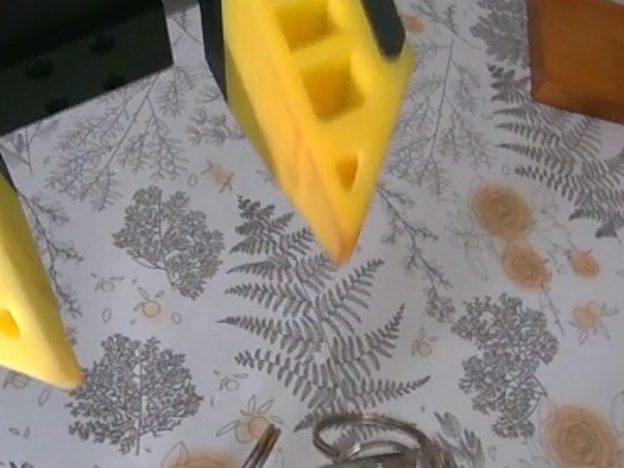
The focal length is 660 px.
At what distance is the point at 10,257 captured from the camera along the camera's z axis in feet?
0.349

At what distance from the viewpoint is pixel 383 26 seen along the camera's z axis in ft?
0.407

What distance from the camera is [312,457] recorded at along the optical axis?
0.303 m

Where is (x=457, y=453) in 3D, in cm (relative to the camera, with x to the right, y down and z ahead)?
(7.1, 10.7, 32.0)

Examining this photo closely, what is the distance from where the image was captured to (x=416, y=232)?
0.396 meters

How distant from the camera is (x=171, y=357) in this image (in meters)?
0.317

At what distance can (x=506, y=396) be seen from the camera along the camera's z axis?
1.133 feet

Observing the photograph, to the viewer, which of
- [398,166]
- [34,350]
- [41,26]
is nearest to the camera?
[34,350]

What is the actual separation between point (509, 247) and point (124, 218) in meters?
0.226

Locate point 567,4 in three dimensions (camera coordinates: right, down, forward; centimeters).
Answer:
(19.5, -17.6, 53.9)

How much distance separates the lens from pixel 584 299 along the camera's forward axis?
1.292ft

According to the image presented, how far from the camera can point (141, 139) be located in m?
0.394

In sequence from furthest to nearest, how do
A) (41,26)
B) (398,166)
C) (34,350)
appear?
(398,166), (41,26), (34,350)

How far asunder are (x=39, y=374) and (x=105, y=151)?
0.295 metres

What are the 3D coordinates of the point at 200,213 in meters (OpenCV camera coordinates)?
(-0.063, -0.011, 0.371)

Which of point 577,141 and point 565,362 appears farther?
point 577,141

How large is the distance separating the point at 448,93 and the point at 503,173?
7.4 cm

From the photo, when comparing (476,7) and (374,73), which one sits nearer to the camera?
(374,73)

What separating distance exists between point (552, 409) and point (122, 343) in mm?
223

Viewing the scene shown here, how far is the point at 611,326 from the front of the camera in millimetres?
386

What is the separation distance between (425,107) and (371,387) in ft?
0.702

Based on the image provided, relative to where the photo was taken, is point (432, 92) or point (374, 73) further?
point (432, 92)

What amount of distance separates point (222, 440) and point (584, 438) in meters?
0.185
